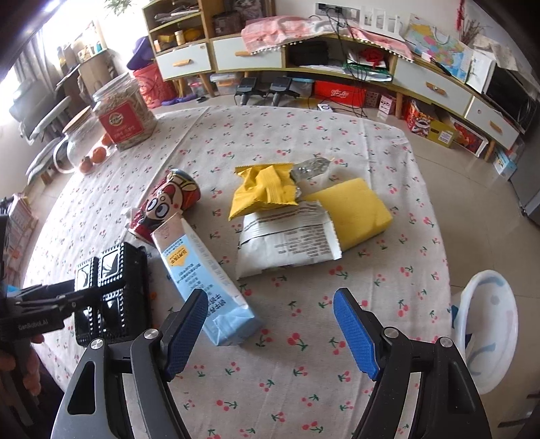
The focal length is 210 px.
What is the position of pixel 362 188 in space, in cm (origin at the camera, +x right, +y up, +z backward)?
(9.6, 5.1, -20.0)

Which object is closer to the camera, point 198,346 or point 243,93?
point 198,346

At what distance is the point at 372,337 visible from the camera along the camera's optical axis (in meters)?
0.07

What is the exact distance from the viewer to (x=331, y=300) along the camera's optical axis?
7.14 inches

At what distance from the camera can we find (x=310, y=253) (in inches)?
6.68

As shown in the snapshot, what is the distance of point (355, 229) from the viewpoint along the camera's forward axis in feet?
0.59

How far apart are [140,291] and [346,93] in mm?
1219

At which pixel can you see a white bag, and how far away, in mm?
(287, 240), 175 mm

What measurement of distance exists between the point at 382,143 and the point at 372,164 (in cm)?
6.9

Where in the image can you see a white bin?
(486, 338)

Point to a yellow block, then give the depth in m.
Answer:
[358,209], 0.188 m

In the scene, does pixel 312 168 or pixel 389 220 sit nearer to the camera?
pixel 389 220

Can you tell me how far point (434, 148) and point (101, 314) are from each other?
4.313 feet

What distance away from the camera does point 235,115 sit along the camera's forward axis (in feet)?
1.10

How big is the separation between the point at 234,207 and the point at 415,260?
0.20 meters

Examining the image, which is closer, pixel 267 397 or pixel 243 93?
pixel 267 397

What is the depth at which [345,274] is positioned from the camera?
0.628 ft

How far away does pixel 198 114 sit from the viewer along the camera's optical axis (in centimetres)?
34.5

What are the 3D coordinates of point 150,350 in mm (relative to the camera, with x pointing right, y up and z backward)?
(-45, -42, -60)

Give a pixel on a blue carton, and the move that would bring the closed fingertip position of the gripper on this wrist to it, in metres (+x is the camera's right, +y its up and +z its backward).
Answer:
(203, 280), offset (-0.052, 0.005, -0.017)

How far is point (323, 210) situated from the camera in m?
0.17

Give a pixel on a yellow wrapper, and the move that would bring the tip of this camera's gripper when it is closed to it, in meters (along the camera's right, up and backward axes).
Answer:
[267, 192], offset (-0.005, 0.073, -0.039)

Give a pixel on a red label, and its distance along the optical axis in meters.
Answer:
(125, 118), 0.271 meters
